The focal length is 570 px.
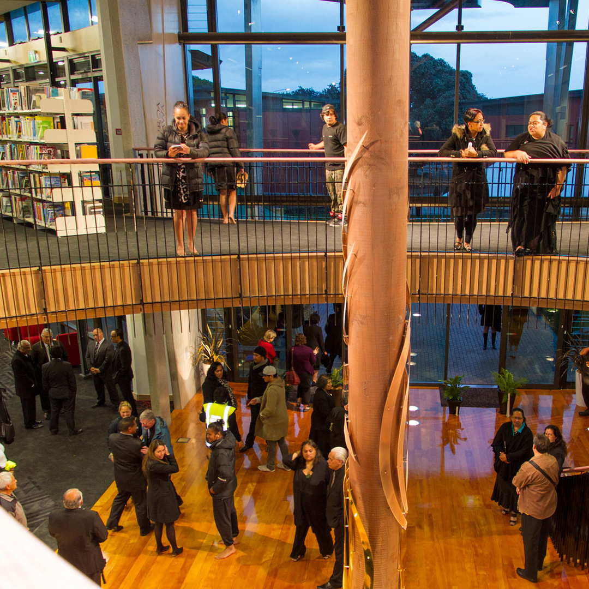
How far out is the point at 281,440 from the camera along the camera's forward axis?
800 centimetres

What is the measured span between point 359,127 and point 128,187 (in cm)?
686

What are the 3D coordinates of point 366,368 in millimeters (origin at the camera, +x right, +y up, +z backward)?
(431, -440, -3422)

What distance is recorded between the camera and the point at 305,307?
1150 centimetres

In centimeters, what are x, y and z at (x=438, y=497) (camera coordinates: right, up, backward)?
(186, -263, -743)

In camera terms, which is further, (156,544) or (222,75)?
(222,75)

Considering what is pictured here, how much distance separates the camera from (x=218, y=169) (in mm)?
8305

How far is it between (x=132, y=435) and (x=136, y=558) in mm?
1326

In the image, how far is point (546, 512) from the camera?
5684 millimetres

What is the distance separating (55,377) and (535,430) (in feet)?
24.9

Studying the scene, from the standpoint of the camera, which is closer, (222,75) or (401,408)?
(401,408)

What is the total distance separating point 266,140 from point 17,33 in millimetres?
5385

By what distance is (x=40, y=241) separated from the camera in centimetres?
831

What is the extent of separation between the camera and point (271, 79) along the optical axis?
1078 centimetres

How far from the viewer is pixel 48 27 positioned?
10.1m

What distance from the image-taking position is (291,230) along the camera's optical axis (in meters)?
8.59

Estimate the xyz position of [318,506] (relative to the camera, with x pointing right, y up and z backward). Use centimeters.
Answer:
(25, -218, -589)

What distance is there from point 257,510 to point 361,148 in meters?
5.39

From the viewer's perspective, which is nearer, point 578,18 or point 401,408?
point 401,408

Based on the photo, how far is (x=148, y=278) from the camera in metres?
6.84

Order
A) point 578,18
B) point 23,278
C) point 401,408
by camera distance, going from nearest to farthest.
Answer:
point 401,408
point 23,278
point 578,18

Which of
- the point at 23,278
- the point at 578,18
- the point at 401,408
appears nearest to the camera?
the point at 401,408

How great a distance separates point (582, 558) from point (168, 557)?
4.39 meters
